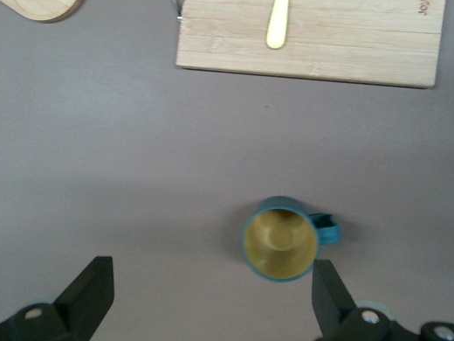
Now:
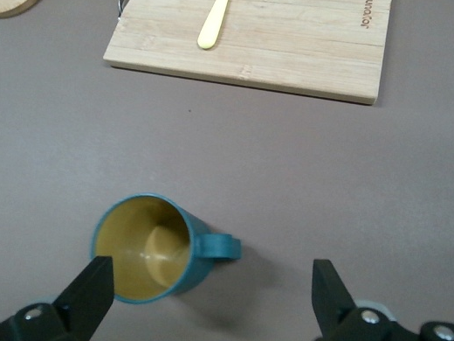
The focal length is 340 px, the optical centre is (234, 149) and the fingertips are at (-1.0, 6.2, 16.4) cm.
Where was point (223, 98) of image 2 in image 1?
[294, 91]
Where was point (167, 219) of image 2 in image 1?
[275, 210]
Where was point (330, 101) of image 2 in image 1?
[391, 88]
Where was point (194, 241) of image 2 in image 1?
[316, 235]
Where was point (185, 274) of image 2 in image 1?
[316, 259]
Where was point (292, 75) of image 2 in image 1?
[359, 70]
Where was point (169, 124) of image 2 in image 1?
[251, 121]
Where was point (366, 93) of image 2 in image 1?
[425, 82]
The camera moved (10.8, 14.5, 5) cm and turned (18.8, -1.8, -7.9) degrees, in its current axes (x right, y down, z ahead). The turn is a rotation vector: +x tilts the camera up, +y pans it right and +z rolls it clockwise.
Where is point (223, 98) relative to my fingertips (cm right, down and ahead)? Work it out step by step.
Same point in image 1: (294, 91)
Lens distortion: small
Without the rotation = (294, 91) rotated by (-18.8, 1.8, 7.9) degrees = (305, 213)
Disparity in y = 213 - 98 = 115 px
Pixels from centre = 213 - 149 = 64 px
Depth = (focal length * move down - pixels from centre * move ahead) / disparity = (340 * 14.5 - 64 * 5) / 115 = (4930 - 320) / 115 = 4610 / 115 = 40.1 cm
Right of the camera = (x - centre x) * depth / focal length = (223 - 234) * 40.1 / 340 = -1.3 cm
Down from the camera = (y - centre y) * depth / focal length = (98 - 149) * 40.1 / 340 = -6.0 cm
Offset = (right, down, depth) - fingertips = (-1.3, -6.0, 40.1) - (-1.0, 6.2, 16.4) = (-0.3, -12.2, 23.7) cm
Between the fingers? no
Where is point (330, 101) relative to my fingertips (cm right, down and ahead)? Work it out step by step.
Same point in image 1: (391, 88)
Lens distortion: small
Without the rotation = (391, 88) rotated by (-18.8, 1.8, 7.9) degrees = (404, 224)
Disparity in y = 224 - 101 = 123 px
Pixels from centre = 224 - 149 = 75 px
Depth = (focal length * move down - pixels from centre * move ahead) / disparity = (340 * 14.5 - 75 * 5) / 123 = (4930 - 375) / 123 = 4555 / 123 = 37.0 cm
Right of the camera = (x - centre x) * depth / focal length = (330 - 234) * 37.0 / 340 = 10.4 cm
Down from the camera = (y - centre y) * depth / focal length = (101 - 149) * 37.0 / 340 = -5.2 cm
Offset = (right, down, depth) - fingertips = (10.4, -5.2, 37.0) - (-1.0, 6.2, 16.4) = (11.4, -11.4, 20.6) cm
Between the fingers? no
